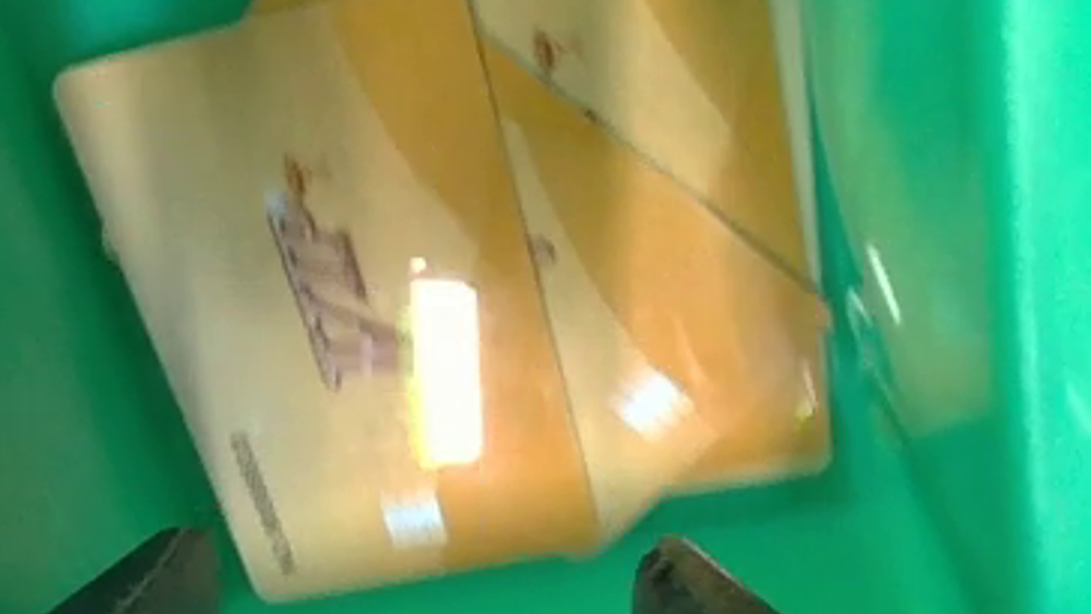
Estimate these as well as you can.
How wide must the gripper open to fit around the yellowish card at column 292, row 157? Tell me briefly. Answer: About 0.053 m, judging by the image.
